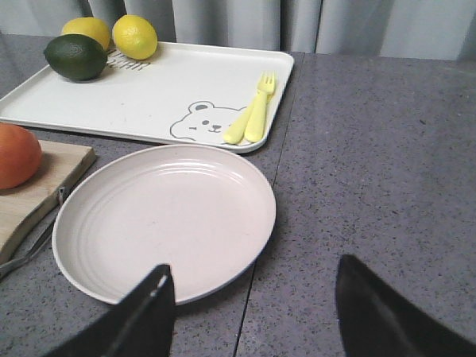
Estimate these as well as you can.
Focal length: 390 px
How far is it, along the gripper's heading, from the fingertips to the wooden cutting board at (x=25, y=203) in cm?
25.4 cm ahead.
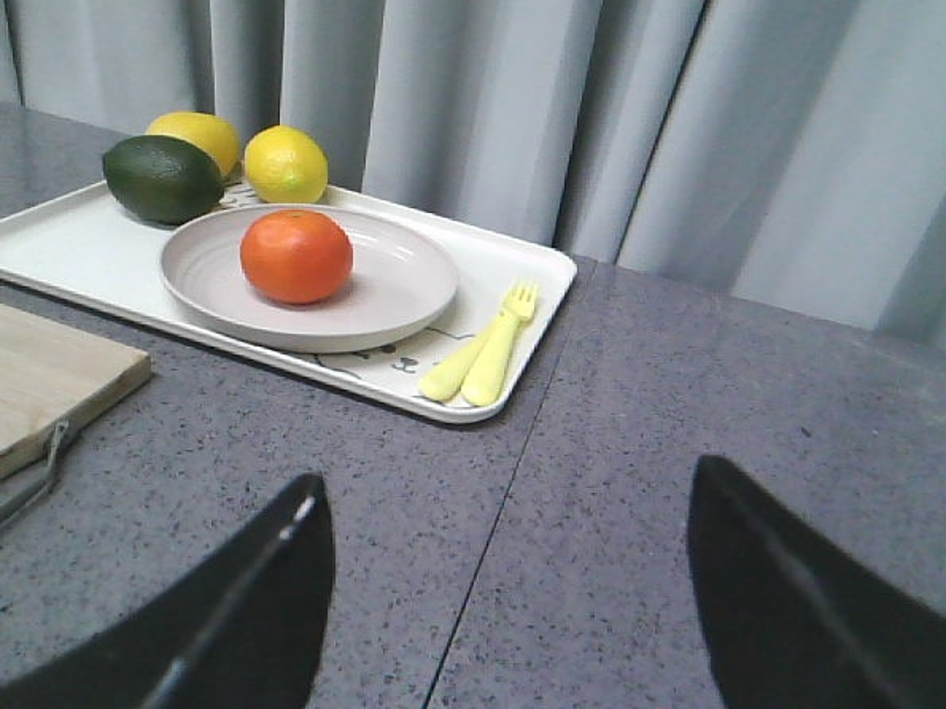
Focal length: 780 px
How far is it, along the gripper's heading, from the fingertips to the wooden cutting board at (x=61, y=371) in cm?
27.3 cm ahead.
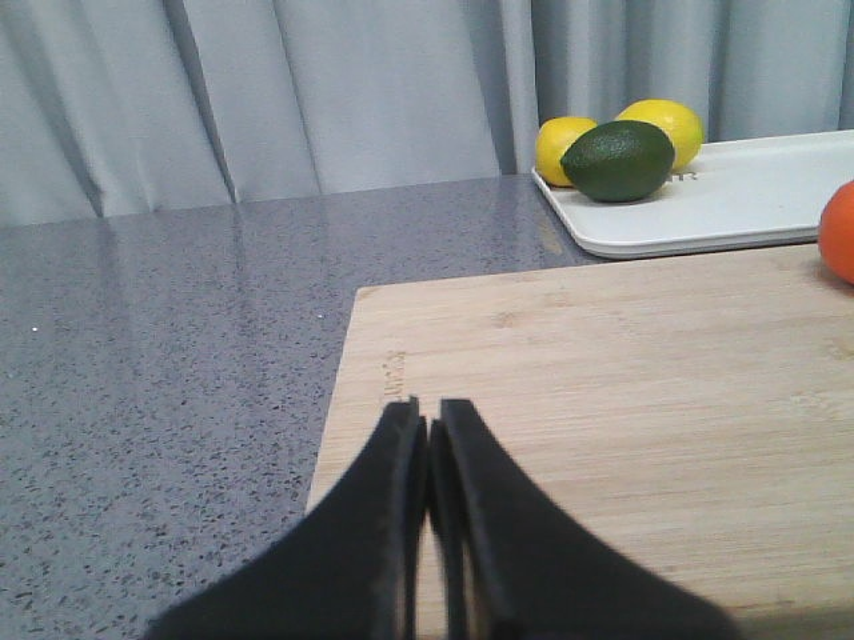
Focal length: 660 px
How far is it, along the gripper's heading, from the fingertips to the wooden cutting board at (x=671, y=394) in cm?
12.1 cm ahead.
